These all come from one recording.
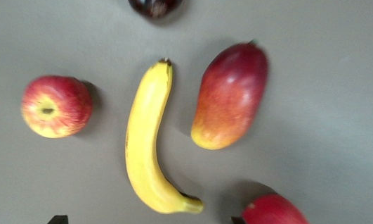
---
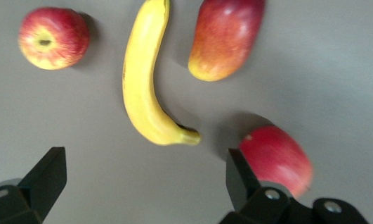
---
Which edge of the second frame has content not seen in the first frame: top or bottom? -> bottom
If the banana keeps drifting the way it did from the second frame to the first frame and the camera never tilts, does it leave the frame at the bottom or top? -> bottom
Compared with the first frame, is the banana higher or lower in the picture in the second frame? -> higher
